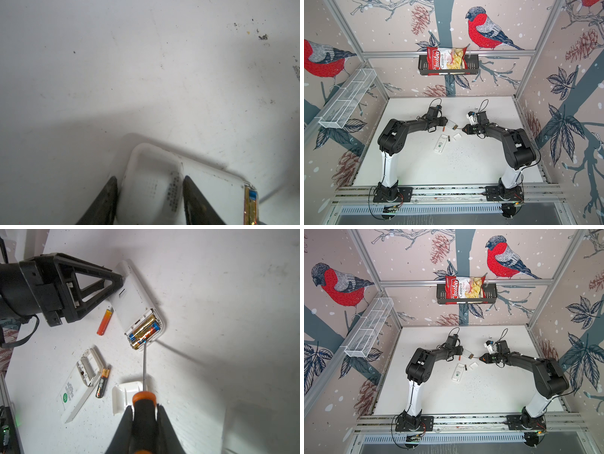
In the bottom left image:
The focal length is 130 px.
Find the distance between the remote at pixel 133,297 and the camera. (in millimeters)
Depth: 167 millimeters.

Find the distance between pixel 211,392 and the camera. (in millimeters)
Depth: 122 millimeters.

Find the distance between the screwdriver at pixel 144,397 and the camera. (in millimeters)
Depth: 87 millimeters.

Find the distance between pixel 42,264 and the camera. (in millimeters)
Depth: 125 millimeters.

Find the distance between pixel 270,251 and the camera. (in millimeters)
Depth: 113 millimeters.

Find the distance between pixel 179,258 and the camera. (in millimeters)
Depth: 158 millimeters.

